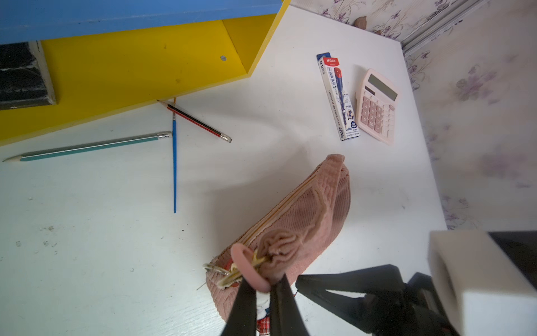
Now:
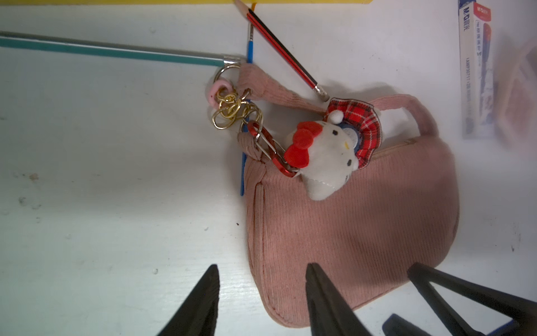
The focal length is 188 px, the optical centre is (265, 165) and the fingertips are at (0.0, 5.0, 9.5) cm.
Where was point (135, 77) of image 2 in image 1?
[104, 159]
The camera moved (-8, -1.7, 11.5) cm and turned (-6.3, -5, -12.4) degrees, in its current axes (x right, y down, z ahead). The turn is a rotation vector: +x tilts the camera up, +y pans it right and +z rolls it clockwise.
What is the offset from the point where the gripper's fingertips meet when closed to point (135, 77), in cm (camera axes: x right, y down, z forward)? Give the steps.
Same point in image 1: (104, 159)
Lens distortion: small, but non-square pixels can throw off triangulation
Depth by eye ≈ 13.9 cm
Right of the camera ≈ -9.6 cm
Down from the camera ≈ -6.1 cm
Offset = (right, down, depth) − fingertips = (-9.6, -6.1, 13.9) − (0.0, 5.0, 9.5) = (-9.6, -11.1, 4.4) cm
Between the fingers? no
